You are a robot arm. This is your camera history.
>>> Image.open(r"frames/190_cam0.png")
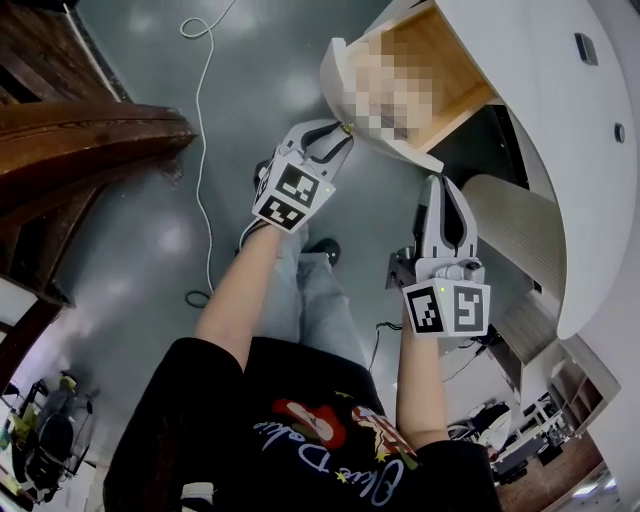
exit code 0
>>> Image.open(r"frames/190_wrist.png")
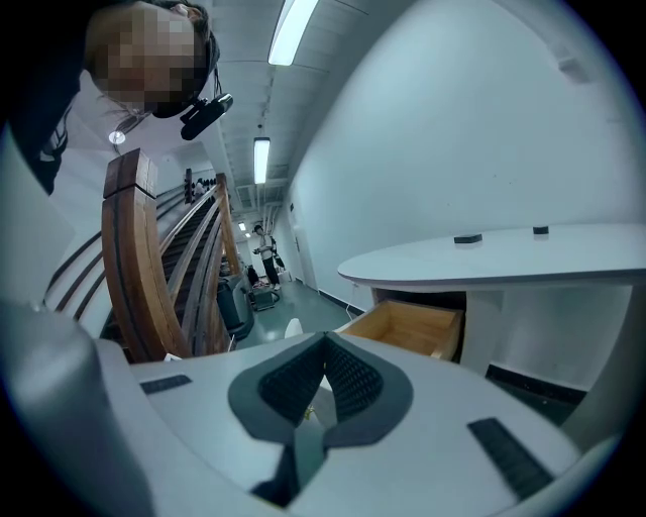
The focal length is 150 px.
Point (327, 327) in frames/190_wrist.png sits 153 cm from the camera.
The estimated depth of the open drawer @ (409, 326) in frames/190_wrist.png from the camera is 38 cm.
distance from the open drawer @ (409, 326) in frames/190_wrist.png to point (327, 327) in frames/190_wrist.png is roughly 130 cm
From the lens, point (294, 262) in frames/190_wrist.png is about 385 cm away.
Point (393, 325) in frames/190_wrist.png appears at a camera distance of 43 cm.
